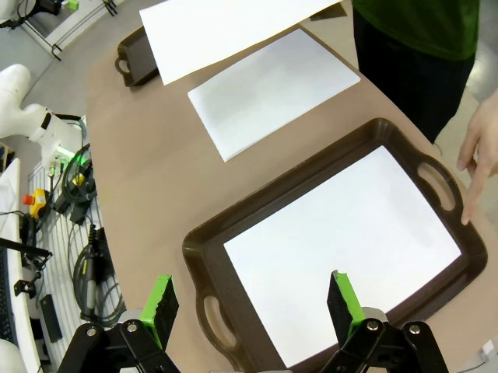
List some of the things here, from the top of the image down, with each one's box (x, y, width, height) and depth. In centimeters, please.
brown serving tray: [115, 26, 44, 61], 74.2 cm
white paper sheet: [188, 30, 172, 132], 52.0 cm
brown serving tray: [183, 119, 304, 254], 41.9 cm
white paper sheet: [225, 147, 235, 221], 37.3 cm
red emergency stop button: [23, 194, 12, 11], 75.6 cm

